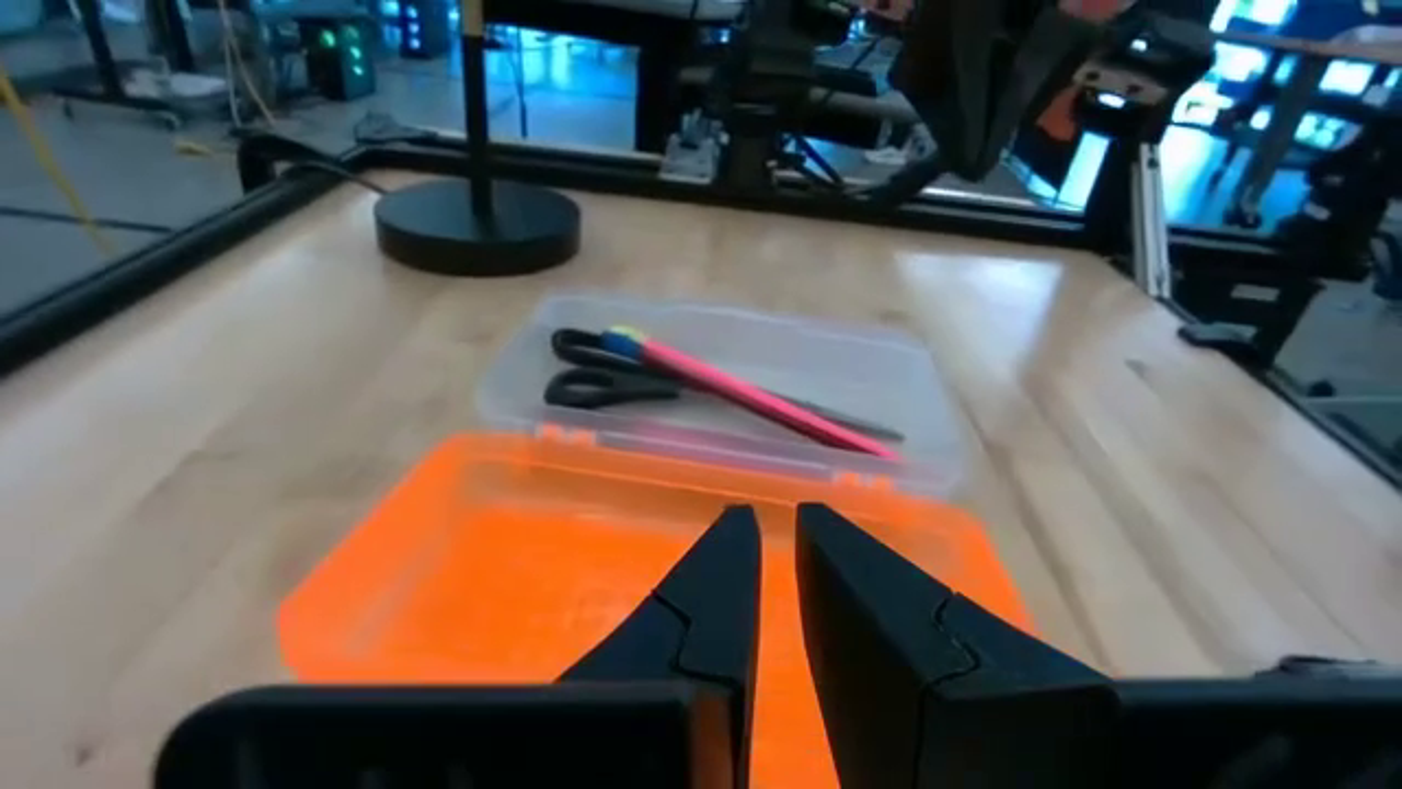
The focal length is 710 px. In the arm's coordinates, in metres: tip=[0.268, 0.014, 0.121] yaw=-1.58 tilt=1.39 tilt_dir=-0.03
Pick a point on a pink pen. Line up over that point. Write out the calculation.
Pink pen: at (754, 395)
Where the gripper would land: below the image
Offset right in the image: about 0.027 m
Offset up in the image: about 0.240 m
Image right, in the arm's axes = (cos(yaw), sin(yaw)) = (cos(-1.58), sin(-1.58)) = (-0.009, -1.000)
Image up, in the arm's axes = (-sin(yaw), cos(yaw)) = (1.000, -0.009)
Move = offset right * image right + offset up * image up = 0.027 * (-0.009, -1.000) + 0.240 * (1.000, -0.009) = (0.240, -0.029) m
New position = tip + move = (0.268, 0.014) + (0.240, -0.029) = (0.508, -0.015) m
Length of the move = sqrt(0.240^2 + (-0.029)^2) = 0.242 m
Lined up to begin with (within 0.02 m)? 0.242 >= 0.02, so no
